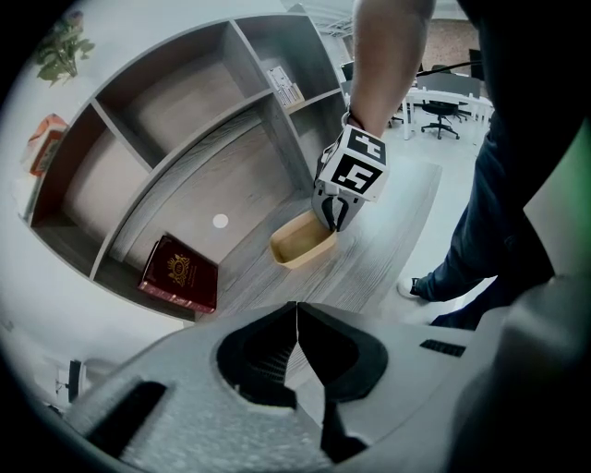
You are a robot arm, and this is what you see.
- Find a dark red book. Give the pixel, then the depth in cm.
- <178, 274>, 30cm
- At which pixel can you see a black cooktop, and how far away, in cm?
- There isn't a black cooktop in this view.
